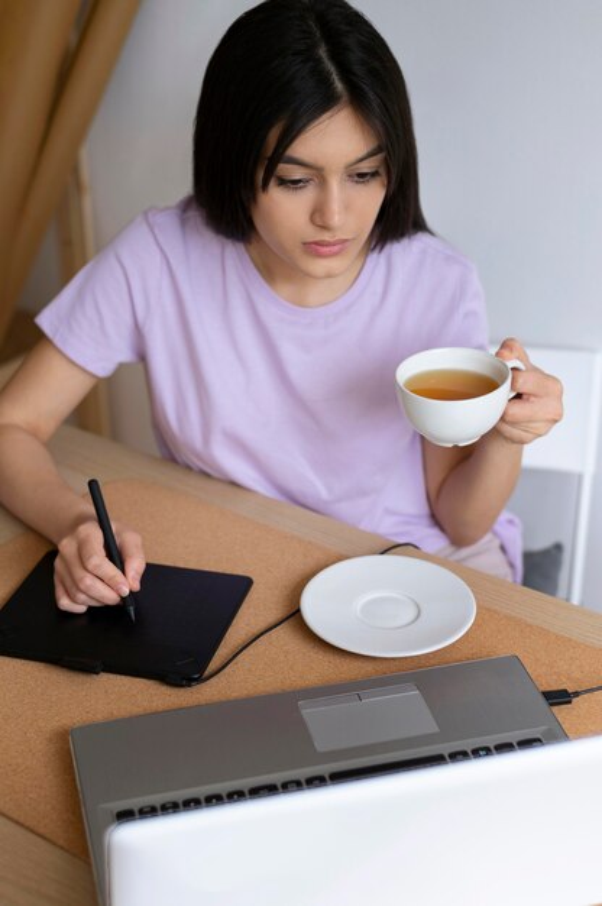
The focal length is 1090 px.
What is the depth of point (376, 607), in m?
1.104
